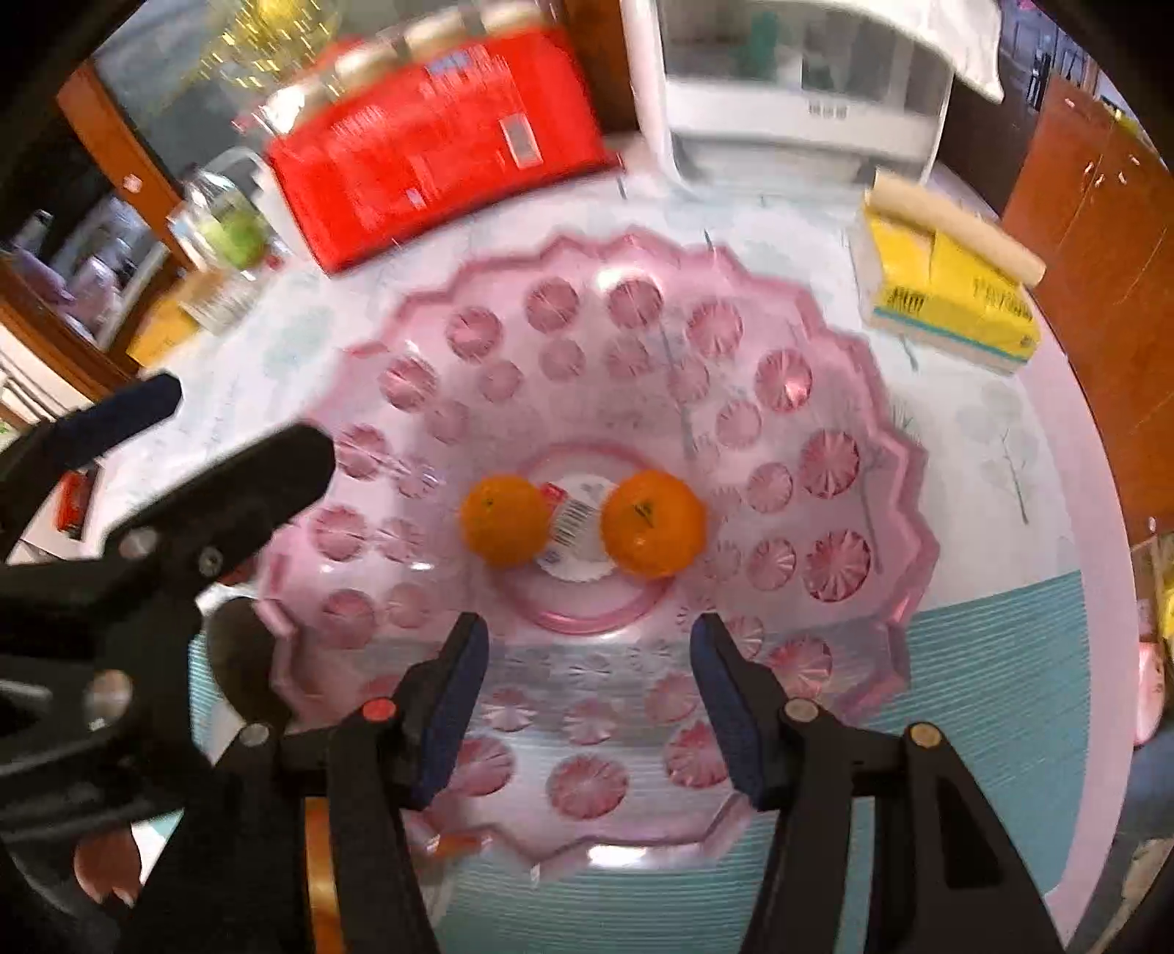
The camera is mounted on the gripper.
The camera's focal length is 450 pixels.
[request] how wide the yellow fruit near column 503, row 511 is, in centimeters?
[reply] ~4.0 centimeters
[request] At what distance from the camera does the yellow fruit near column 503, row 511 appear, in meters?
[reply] ~0.187 meters
